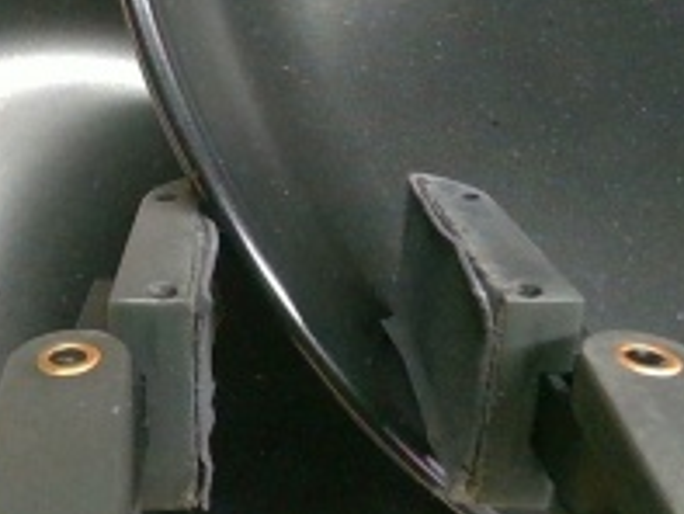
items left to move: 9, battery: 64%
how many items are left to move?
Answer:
9 items
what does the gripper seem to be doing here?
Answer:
reaching for a dark, round-rimmed item
Of the spot at (88, 36) and the spot at (376, 175), which sits deeper in the scene? Tell me briefly.
Answer:
The spot at (88, 36) is farther.
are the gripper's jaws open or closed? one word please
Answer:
open
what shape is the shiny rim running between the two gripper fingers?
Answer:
it's a smooth curve, like part of a circle.
How far back from the lens is the spot at (616, 338)? Tell me briefly.
Answer:
I'd estimate 7.4 centimeters.
Tell me the depth offset from the spot at (501, 394) to the dish @ (616, 88). Tell me briefly.
Answer:
Close to 9.5 centimeters.
